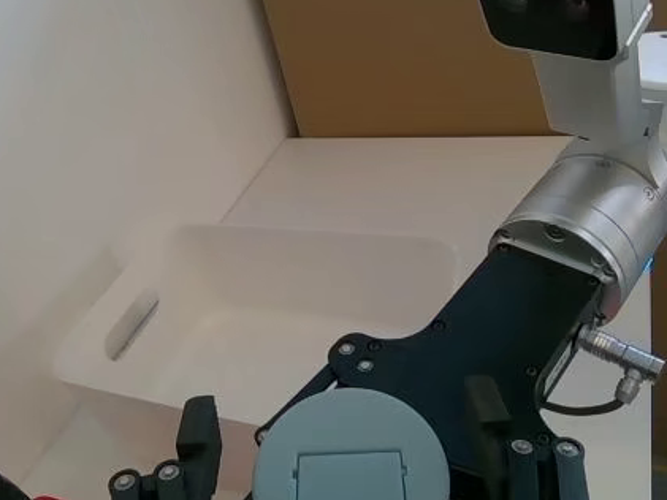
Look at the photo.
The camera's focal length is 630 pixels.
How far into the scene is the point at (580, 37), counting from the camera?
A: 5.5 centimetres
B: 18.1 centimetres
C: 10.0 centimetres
B: 18.1 centimetres
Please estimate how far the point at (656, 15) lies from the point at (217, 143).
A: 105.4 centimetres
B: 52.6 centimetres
B: 52.6 centimetres
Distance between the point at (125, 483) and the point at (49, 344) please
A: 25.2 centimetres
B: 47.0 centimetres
B: 47.0 centimetres
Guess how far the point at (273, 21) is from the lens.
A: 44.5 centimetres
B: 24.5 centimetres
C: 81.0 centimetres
C: 81.0 centimetres
